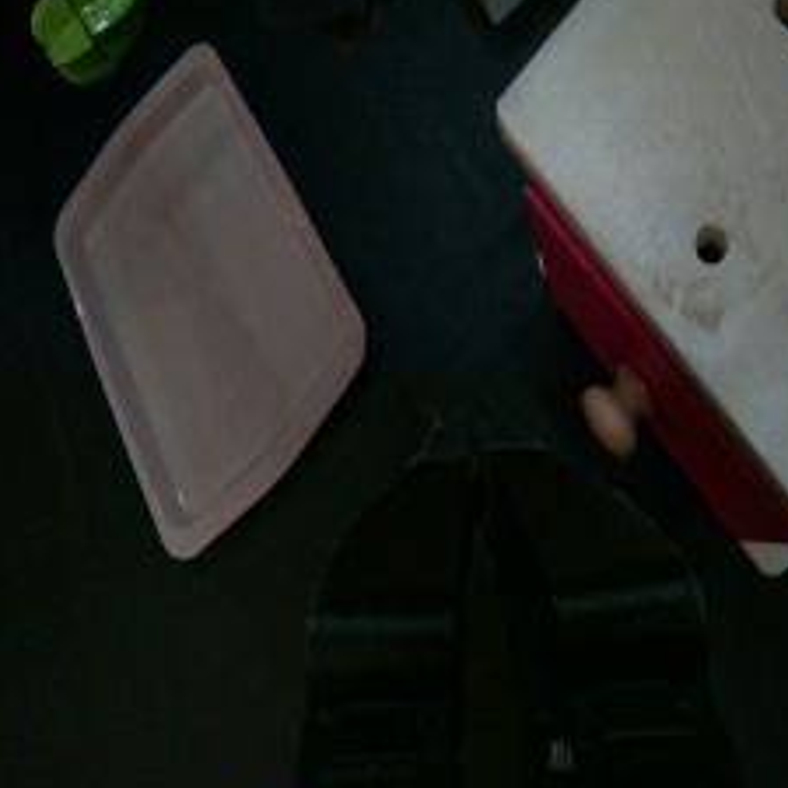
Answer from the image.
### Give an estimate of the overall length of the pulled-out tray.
about 250 mm

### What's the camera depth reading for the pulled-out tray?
about 347 mm

